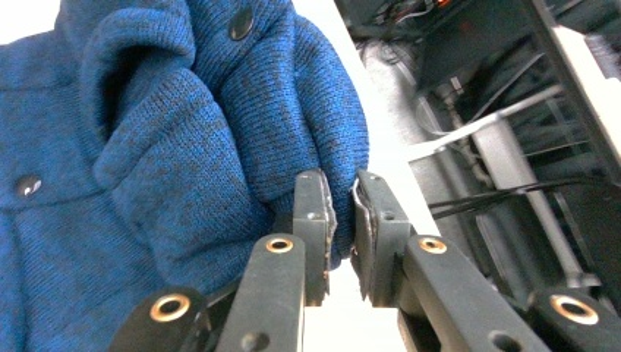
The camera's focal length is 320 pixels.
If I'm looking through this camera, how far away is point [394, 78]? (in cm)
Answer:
183.8 centimeters.
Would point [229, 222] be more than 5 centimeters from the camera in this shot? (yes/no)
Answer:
Yes.
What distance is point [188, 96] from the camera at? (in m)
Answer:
0.089 meters.
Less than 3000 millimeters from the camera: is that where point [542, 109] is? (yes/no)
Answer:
Yes.
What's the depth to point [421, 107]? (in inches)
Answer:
74.7 inches.
